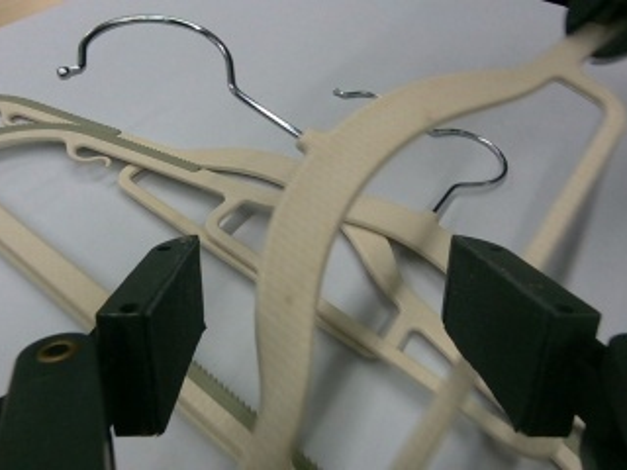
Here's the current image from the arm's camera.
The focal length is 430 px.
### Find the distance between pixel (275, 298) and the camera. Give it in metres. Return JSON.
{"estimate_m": 0.107}

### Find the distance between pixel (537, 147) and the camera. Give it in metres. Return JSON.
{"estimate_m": 0.251}

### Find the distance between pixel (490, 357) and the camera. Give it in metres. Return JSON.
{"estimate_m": 0.085}

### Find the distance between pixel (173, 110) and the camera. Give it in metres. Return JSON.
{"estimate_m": 0.246}

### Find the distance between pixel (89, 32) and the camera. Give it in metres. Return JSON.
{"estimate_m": 0.291}

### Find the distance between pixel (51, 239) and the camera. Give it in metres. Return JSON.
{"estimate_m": 0.184}

